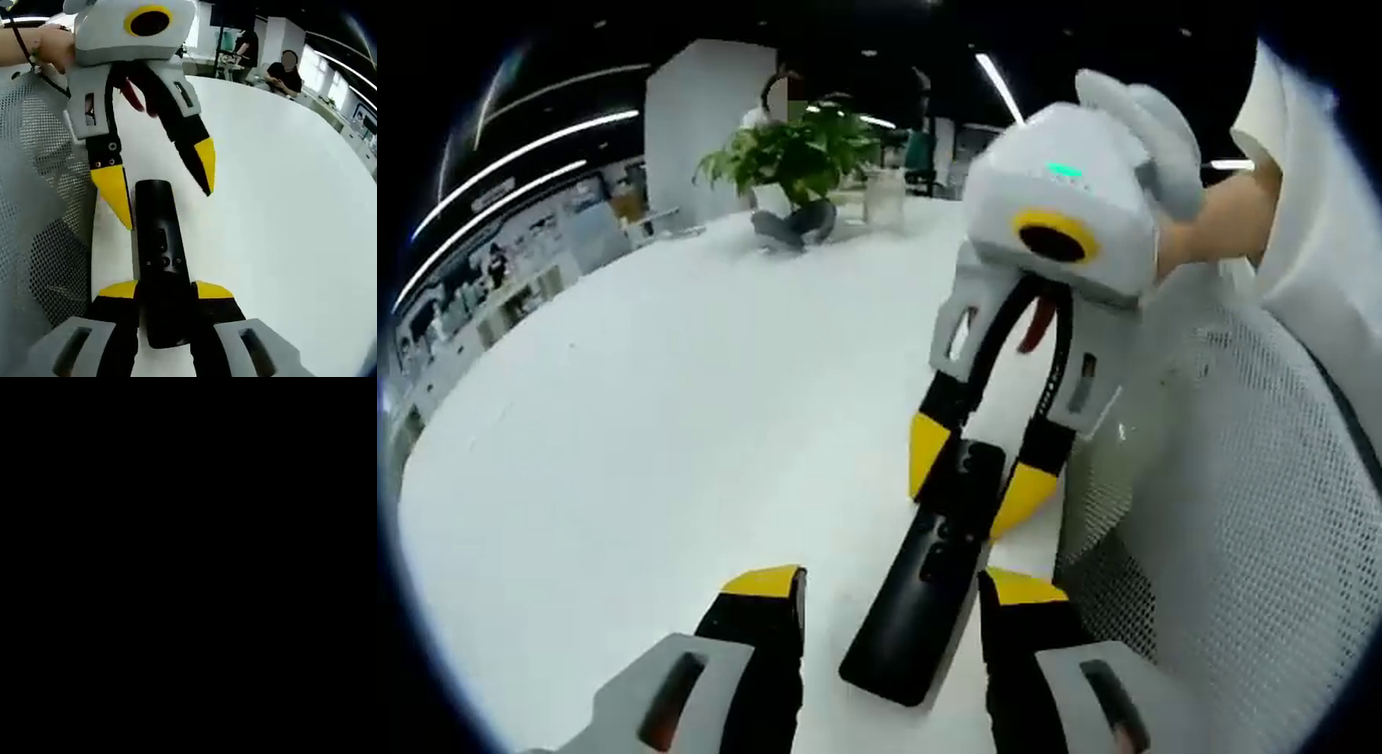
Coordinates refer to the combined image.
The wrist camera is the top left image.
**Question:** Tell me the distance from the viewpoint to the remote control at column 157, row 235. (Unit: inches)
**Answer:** 5.0

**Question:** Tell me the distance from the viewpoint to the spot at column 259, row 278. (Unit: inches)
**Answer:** 5.2

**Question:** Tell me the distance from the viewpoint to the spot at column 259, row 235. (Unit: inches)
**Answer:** 6.4

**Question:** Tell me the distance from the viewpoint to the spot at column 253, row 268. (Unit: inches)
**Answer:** 5.5

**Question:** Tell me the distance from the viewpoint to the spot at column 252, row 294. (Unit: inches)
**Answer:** 4.8

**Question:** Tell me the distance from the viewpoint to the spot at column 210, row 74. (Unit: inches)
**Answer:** 70.5

